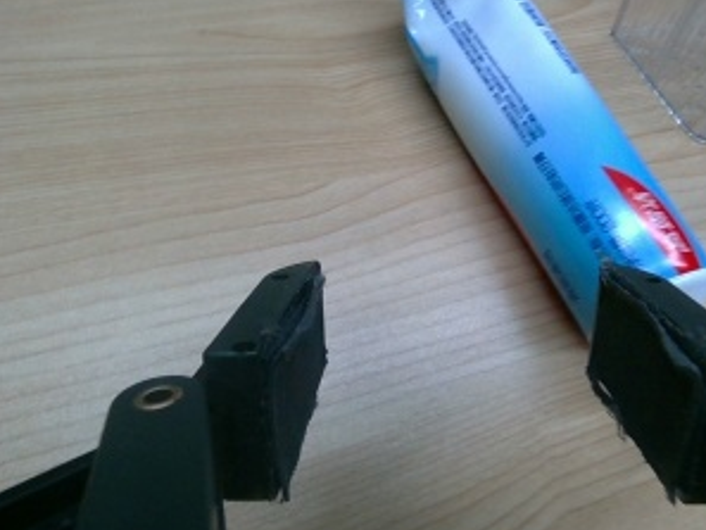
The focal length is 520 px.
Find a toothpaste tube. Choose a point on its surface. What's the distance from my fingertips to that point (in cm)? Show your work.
Where the fingertips would meet: at (453, 305), depth ≈ 11.4 cm
Toothpaste tube: at (593, 210), depth ≈ 13.9 cm
Forward = object depth − fingertip depth = 13.9 − 11.4 = 2.5 cm
Right of the fingertips ≈ 4.0 cm
Down from the fingertips ≈ -2.4 cm
Distance = √(forward² + right² + down²) = √(2.5² + 4.0² + (-2.4)²) = 5.3 cm
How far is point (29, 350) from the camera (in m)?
0.138
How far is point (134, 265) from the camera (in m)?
0.154
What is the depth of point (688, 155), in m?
0.206
